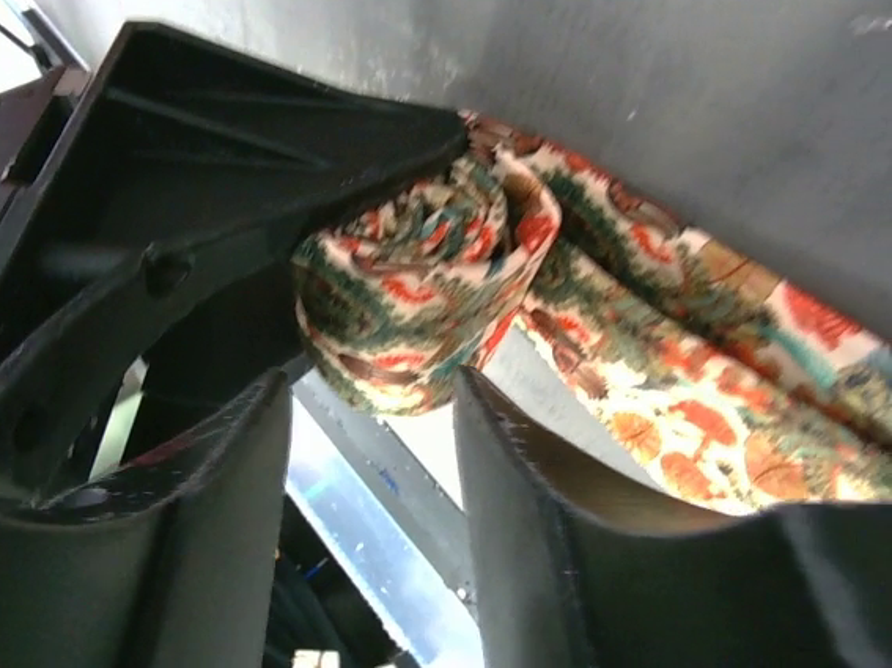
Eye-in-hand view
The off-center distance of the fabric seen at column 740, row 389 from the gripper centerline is 0.069 metres to the right.
